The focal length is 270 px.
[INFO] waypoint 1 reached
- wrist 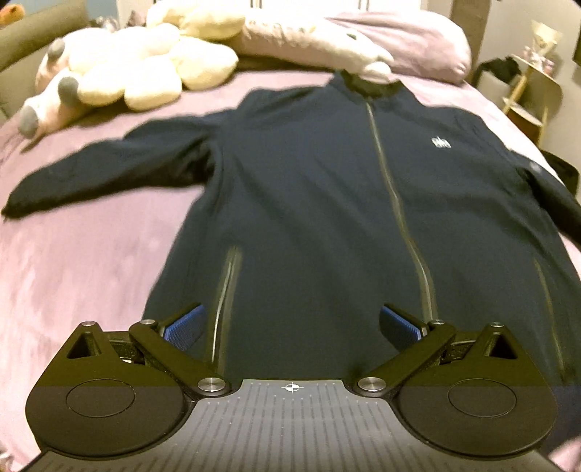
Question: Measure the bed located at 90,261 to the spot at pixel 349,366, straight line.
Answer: Roughly 30.4 centimetres.

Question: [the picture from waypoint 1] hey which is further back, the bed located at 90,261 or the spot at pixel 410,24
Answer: The spot at pixel 410,24.

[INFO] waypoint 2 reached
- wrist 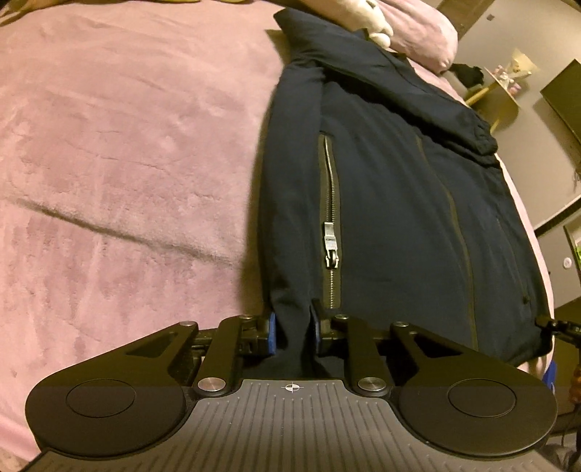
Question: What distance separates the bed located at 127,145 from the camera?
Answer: Roughly 17.8 centimetres.

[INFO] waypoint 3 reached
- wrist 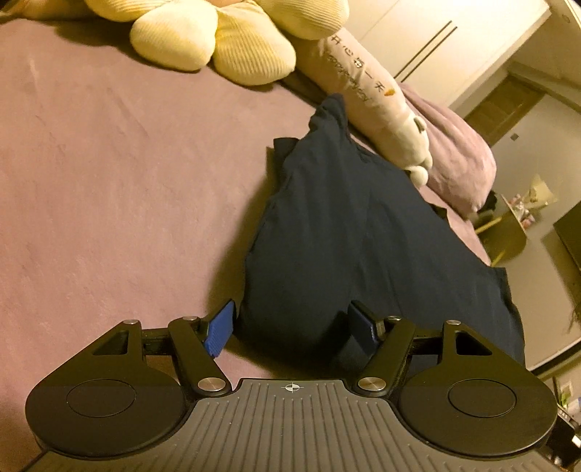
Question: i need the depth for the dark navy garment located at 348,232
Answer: Roughly 18.0 centimetres.

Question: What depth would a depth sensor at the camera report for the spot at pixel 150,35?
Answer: Roughly 25.3 centimetres.

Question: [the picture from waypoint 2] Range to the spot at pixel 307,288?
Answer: Roughly 14.5 centimetres.

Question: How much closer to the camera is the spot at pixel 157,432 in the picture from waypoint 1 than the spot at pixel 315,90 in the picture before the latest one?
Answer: 23.1 centimetres.

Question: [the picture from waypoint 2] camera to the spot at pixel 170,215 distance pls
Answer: Roughly 17.0 centimetres.

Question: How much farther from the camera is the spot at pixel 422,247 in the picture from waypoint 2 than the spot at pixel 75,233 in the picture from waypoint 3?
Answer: 9.5 centimetres.

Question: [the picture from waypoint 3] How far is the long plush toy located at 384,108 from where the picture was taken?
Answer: Roughly 50.1 centimetres.

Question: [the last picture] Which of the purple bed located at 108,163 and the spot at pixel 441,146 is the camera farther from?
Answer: The spot at pixel 441,146.

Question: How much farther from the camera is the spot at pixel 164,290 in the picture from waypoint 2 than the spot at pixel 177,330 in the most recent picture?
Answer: 5.9 centimetres.

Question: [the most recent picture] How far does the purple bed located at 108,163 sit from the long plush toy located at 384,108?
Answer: Roughly 51.6 centimetres.

